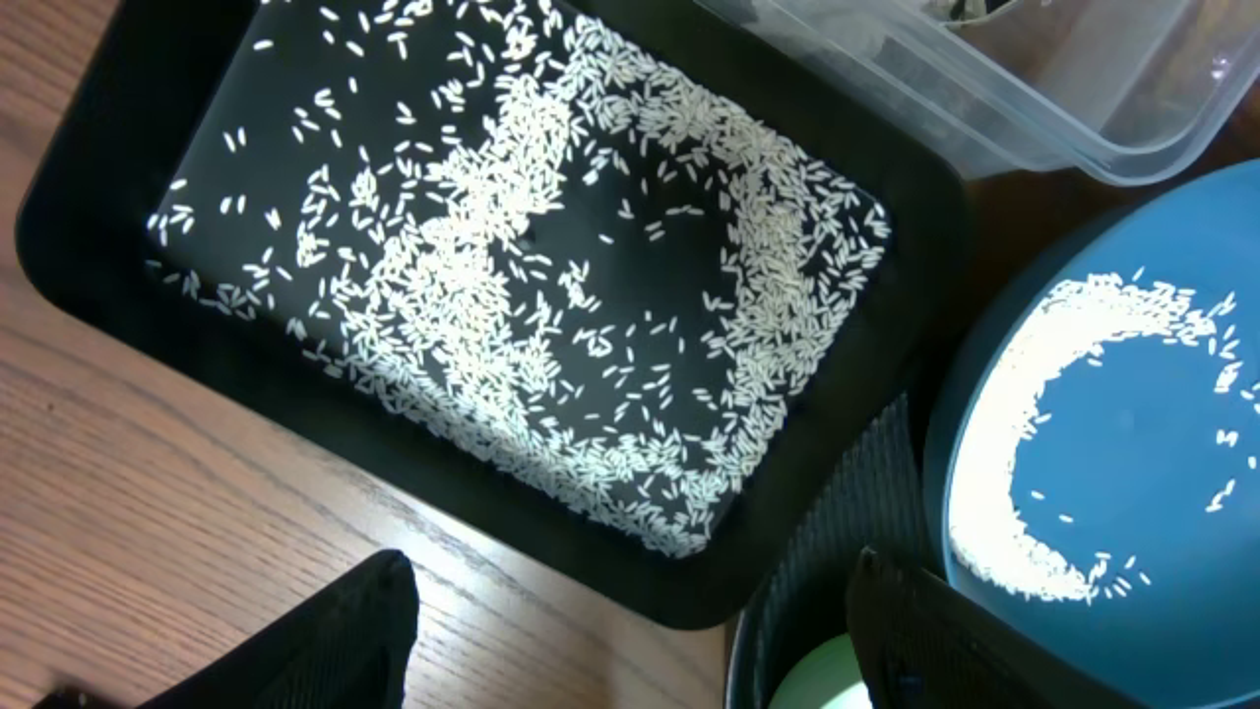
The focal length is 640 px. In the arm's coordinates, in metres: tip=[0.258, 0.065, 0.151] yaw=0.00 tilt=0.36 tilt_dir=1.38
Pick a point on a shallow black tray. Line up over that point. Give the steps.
Shallow black tray: pixel (168, 46)
Spot straight below the gripper: (605, 399)
Offset right in the image: about -0.148 m
Offset up in the image: about 0.123 m
Image right, in the arm's axes = (cos(yaw), sin(yaw)) = (cos(0.00), sin(0.00)) = (1.000, 0.000)
Image up, in the arm's axes = (-sin(yaw), cos(yaw)) = (0.000, 1.000)
Move = offset right * image right + offset up * image up = -0.148 * (1.000, 0.000) + 0.123 * (0.000, 1.000) = (-0.148, 0.123) m
Target = tip + move = (0.258, 0.065) + (-0.148, 0.123) = (0.110, 0.188) m
Length of the move = sqrt((-0.148)^2 + 0.123^2) = 0.192 m
Lined up before the move (within 0.02 m)? 0.192 >= 0.02, so no
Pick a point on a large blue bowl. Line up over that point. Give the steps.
Large blue bowl: pixel (1127, 463)
Spot straight below the gripper: (605, 399)
Offset right in the image: about 0.216 m
Offset up in the image: about -0.026 m
Image right, in the arm's axes = (cos(yaw), sin(yaw)) = (cos(0.00), sin(0.00)) = (1.000, 0.000)
Image up, in the arm's axes = (-sin(yaw), cos(yaw)) = (0.000, 1.000)
Move = offset right * image right + offset up * image up = 0.216 * (1.000, 0.000) + (-0.026) * (0.000, 1.000) = (0.216, -0.026) m
Target = tip + move = (0.258, 0.065) + (0.216, -0.026) = (0.474, 0.039) m
Length of the move = sqrt(0.216^2 + (-0.026)^2) = 0.218 m
Lined up before the move (within 0.02 m)? 0.218 >= 0.02, so no
